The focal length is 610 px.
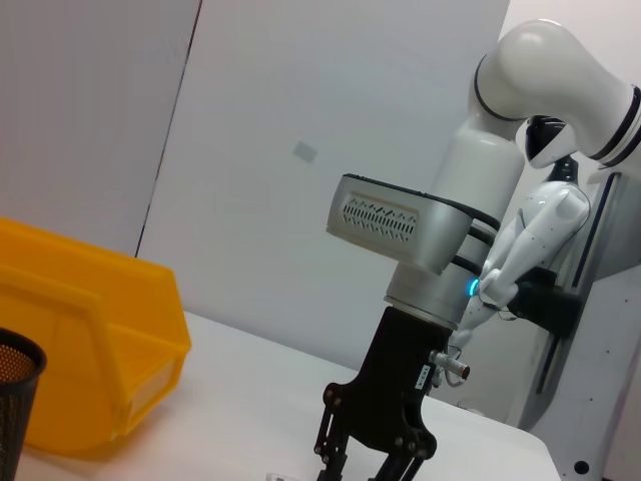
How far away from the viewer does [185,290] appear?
876 mm

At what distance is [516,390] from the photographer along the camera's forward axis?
6.876 ft

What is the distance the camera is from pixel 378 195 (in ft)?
1.465

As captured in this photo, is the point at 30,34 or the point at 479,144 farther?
the point at 30,34

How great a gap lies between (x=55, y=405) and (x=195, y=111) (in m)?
0.529

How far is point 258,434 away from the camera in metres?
0.550

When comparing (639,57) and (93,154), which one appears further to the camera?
(639,57)

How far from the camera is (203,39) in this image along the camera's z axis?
0.855 metres

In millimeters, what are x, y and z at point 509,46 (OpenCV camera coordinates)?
(146, -147, 460)

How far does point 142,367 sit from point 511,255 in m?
1.546

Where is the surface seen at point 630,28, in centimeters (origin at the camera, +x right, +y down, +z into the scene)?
(121.1, -82.2, 235.2)

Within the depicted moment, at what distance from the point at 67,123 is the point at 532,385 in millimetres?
1662

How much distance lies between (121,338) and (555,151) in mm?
1774

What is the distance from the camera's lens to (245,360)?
73.6cm

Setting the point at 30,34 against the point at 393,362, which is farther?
the point at 30,34

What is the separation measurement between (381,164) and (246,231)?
209 millimetres

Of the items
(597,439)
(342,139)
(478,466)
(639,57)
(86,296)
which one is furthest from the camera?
(639,57)

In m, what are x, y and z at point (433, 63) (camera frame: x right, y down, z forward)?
(0.159, -0.239, 0.817)

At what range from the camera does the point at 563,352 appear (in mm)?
1936

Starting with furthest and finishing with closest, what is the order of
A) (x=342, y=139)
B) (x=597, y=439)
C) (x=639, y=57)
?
1. (x=639, y=57)
2. (x=597, y=439)
3. (x=342, y=139)

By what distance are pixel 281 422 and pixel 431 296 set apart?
22.2cm

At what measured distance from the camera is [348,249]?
0.840 metres

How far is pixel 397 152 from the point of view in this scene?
82.6 centimetres
